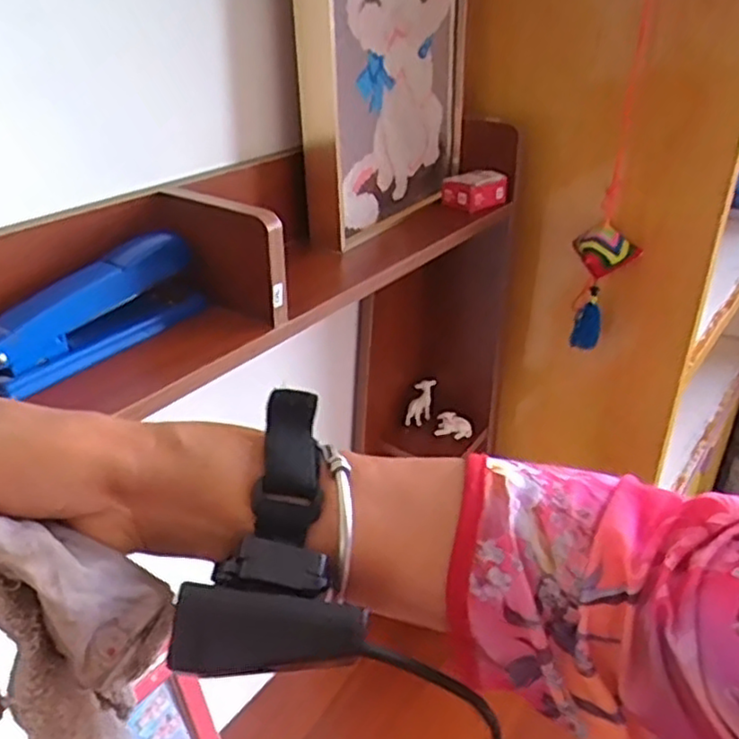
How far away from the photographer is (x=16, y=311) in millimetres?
387

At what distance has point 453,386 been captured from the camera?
0.898 m

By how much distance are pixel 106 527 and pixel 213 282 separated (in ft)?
0.771

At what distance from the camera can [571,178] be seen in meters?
0.745

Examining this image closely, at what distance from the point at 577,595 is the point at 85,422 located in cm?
20.4

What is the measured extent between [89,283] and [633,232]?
1.714ft

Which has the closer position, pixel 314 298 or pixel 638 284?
pixel 314 298

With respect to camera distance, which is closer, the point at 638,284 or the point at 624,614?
the point at 624,614

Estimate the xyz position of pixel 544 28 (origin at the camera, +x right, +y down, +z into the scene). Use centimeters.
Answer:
(17.4, -33.9, 69.0)

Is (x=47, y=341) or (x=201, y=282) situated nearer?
(x=47, y=341)

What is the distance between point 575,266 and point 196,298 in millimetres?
451

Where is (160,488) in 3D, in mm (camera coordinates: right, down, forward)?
(-81, 46, 269)

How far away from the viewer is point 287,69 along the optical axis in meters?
0.527

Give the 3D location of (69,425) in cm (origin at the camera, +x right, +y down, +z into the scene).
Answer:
(-11.4, 2.1, 26.5)

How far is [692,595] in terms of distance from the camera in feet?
0.829

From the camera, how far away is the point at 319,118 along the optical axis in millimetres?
536

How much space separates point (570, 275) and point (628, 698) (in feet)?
1.878

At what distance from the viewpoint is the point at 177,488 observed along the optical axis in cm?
27.1

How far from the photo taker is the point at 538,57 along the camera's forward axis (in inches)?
28.26

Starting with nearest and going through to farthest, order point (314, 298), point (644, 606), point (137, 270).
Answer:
point (644, 606)
point (137, 270)
point (314, 298)

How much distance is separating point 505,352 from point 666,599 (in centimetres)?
62.9

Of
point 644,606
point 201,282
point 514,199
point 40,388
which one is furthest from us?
point 514,199

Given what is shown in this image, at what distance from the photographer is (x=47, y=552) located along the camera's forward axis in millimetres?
246
